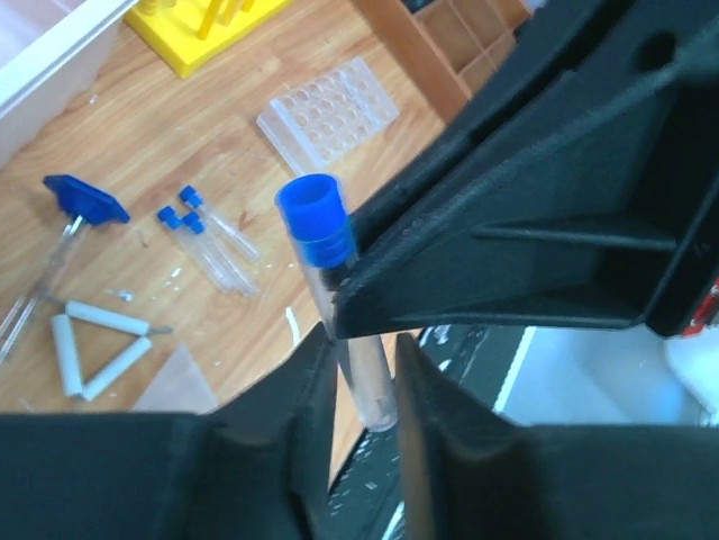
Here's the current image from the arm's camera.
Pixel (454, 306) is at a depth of 11.6 centimetres.
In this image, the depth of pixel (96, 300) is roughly 34.9 centimetres.
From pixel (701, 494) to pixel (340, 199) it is 8.1 centimetres.
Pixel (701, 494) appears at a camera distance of 3.0 centimetres.
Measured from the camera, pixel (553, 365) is 60.2 centimetres away.
